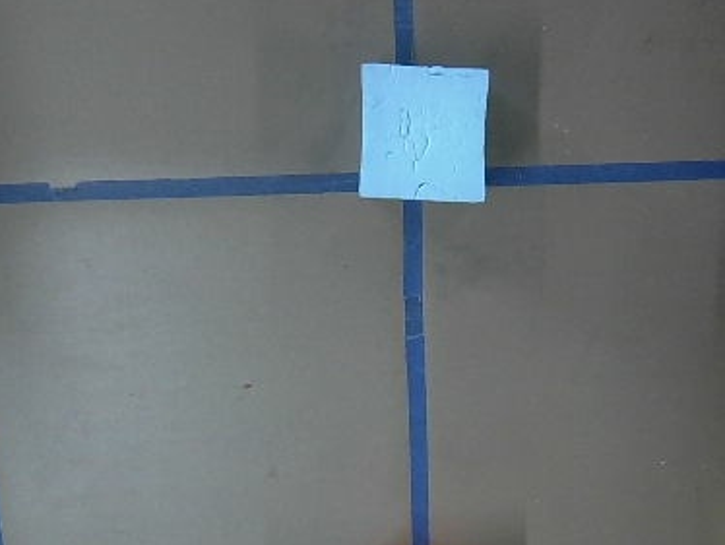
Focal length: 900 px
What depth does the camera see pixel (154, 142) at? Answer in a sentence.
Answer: From the viewpoint of this photo, pixel (154, 142) is 0.480m away.
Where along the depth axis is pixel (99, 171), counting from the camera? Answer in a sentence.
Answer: The camera depth at pixel (99, 171) is 0.485m.
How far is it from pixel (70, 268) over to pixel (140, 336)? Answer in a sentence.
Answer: The 3D distance between pixel (70, 268) and pixel (140, 336) comes to 0.051m.
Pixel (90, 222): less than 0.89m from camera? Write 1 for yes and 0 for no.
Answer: 1
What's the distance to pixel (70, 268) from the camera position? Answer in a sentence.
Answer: Pixel (70, 268) has a depth from the camera of 0.493m.
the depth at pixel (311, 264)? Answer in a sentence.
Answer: From where the picture was taken, pixel (311, 264) is about 0.484m away.
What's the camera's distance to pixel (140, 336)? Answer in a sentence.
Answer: The distance between the lens and pixel (140, 336) is 0.496m.
